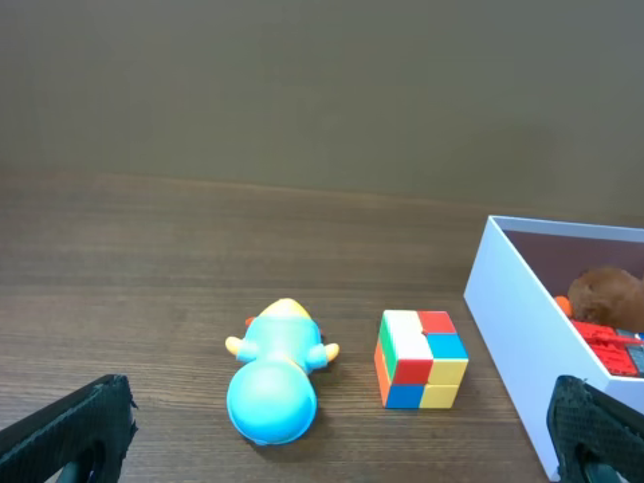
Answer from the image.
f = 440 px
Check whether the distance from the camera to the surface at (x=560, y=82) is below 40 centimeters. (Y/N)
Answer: N.
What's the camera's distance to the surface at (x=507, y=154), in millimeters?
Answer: 604
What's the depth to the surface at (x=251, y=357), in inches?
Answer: 11.7
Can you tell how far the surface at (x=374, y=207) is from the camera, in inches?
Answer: 23.2
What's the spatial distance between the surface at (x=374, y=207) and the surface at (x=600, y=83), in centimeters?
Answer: 33.9
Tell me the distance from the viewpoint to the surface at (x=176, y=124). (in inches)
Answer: 22.9
